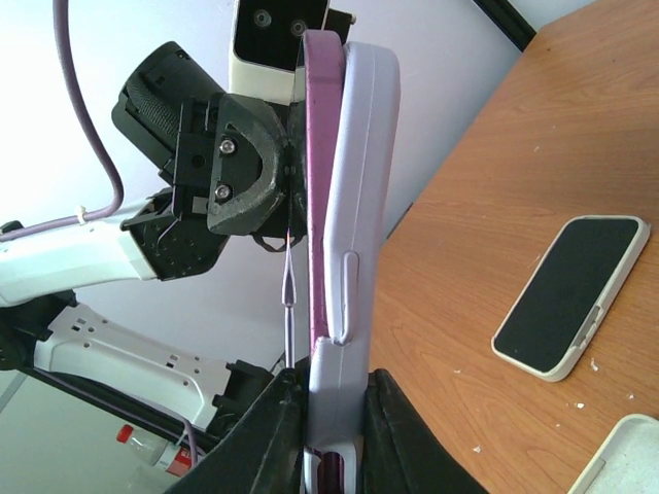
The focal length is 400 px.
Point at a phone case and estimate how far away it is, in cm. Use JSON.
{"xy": [587, 331], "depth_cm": 30.1}
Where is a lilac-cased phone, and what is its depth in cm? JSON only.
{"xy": [323, 50], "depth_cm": 8.7}
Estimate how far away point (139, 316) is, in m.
0.739
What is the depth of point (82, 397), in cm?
72.2
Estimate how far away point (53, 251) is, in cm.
34.2
